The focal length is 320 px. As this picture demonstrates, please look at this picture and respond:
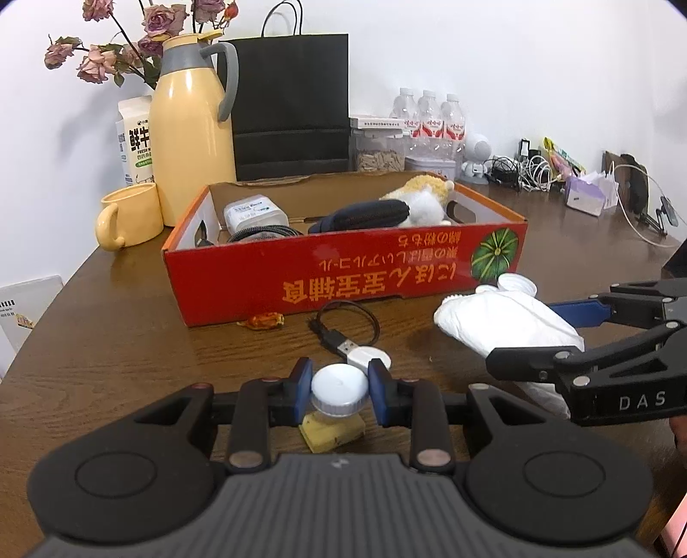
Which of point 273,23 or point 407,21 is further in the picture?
point 407,21

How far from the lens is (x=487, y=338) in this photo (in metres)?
0.177

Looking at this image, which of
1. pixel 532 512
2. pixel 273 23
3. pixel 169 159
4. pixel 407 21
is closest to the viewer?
pixel 532 512

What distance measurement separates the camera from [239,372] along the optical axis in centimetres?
21.0

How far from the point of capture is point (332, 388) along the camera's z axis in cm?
12.5

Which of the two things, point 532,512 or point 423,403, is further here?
point 423,403

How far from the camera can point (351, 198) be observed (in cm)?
45.5

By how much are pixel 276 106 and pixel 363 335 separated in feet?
1.623

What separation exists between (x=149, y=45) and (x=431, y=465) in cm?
60.6

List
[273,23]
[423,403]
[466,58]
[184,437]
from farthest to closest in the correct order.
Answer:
[466,58] → [273,23] → [423,403] → [184,437]

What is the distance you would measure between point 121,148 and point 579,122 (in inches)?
51.69

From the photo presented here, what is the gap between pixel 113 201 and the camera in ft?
1.189

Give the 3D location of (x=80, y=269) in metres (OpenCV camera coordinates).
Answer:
(-0.375, -0.025, 0.348)

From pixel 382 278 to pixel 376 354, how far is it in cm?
7.7

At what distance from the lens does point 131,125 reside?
1.358 feet

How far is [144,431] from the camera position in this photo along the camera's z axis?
0.061m

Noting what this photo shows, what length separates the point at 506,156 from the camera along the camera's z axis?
0.802 meters

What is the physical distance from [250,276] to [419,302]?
0.483 ft

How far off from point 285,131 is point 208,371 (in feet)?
1.640

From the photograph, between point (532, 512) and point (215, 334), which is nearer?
point (532, 512)

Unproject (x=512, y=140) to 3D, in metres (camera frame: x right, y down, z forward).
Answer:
(0.504, -0.430, 0.775)

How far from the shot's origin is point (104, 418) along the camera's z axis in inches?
6.34

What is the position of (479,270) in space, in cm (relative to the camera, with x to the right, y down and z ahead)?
(13.3, -1.5, 28.9)
